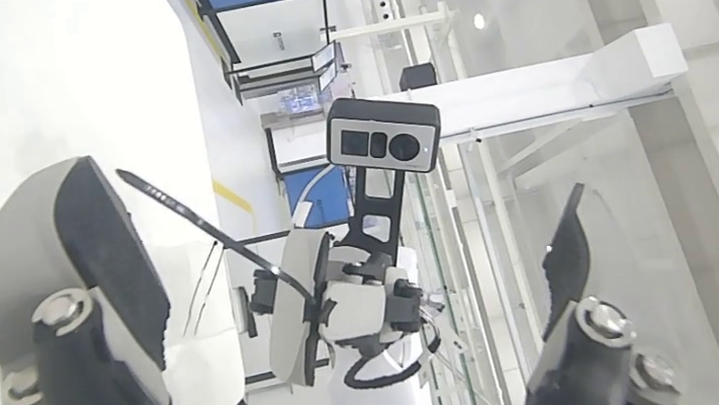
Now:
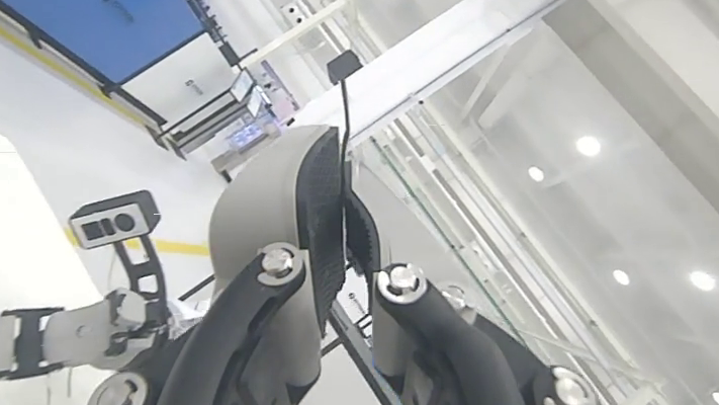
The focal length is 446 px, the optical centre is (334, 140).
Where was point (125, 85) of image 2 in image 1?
[221, 14]
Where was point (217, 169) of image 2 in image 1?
[263, 125]
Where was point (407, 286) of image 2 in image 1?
moved
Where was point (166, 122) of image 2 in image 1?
[239, 62]
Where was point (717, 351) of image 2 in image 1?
out of view
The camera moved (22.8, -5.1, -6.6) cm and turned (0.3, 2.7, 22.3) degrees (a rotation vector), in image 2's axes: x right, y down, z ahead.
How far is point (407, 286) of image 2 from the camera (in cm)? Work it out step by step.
Match in image 1: it moved, so can't triangulate
Estimated depth: about 8.5 cm
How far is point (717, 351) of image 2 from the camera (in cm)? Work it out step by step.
Match in image 1: out of view, so can't triangulate
Estimated depth: about 375.1 cm
